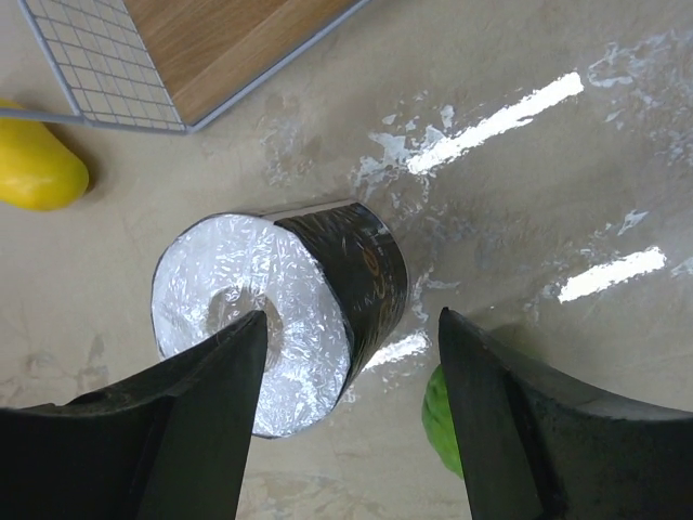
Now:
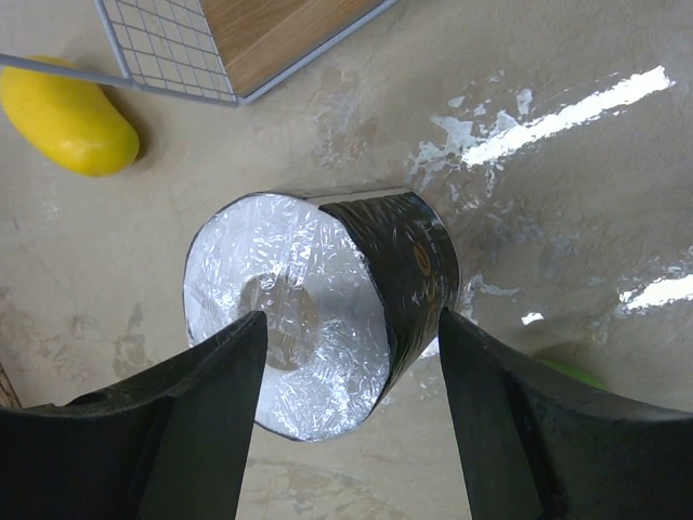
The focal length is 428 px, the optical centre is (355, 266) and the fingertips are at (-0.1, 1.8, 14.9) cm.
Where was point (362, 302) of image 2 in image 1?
[320, 303]
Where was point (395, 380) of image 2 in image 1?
[356, 372]
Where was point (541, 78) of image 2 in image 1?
[460, 95]
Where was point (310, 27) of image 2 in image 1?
[250, 59]
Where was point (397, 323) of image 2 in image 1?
[353, 320]
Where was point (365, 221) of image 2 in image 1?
[317, 232]
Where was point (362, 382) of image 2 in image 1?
[326, 375]
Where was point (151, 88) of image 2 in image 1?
[102, 123]
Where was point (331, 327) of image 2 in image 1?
[295, 329]
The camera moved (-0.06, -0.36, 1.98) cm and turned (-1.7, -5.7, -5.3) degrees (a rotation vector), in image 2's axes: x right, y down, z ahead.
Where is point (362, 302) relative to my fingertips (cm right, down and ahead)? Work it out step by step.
Match in image 1: (320, 303)
Lens distortion: small
Without the rotation = (320, 303) rotated by (1.7, 5.7, 5.3) degrees = (360, 289)
Parallax in y = 289 - 302 = -13 px
Pixels from centre = 289 - 266 = 23 px
Depth = (focal length * move down - pixels from centre * move ahead) / parallax = (428 * (-0.36) - 23 * 1.98) / (-13) = (-154.08 - 45.54) / (-13) = -199.62 / (-13) = 15.4 cm
Right of the camera = (x - centre x) * depth / focal length = (362 - 355) * 15.4 / 428 = 0.3 cm
Down from the camera = (y - centre y) * depth / focal length = (302 - 266) * 15.4 / 428 = 1.3 cm
Offset = (right, down, depth) - fingertips = (0.3, 1.3, 15.4) - (-0.1, 1.8, 14.9) = (0.4, -0.5, 0.5) cm
Is that point where the fingertips would close? maybe
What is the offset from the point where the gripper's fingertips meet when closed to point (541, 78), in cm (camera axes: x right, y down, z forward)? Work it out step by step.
Match in image 1: (460, 95)
Lens distortion: small, but the point shifts too little to triangulate reliably
Estimated depth ≈ 19.7 cm
Right of the camera ≈ 8.7 cm
Down from the camera ≈ -8.8 cm
Offset = (right, down, depth) - fingertips = (8.7, -8.8, 19.7) - (-0.1, 1.8, 14.9) = (8.8, -10.6, 4.8) cm
Is that point where the fingertips would close? no
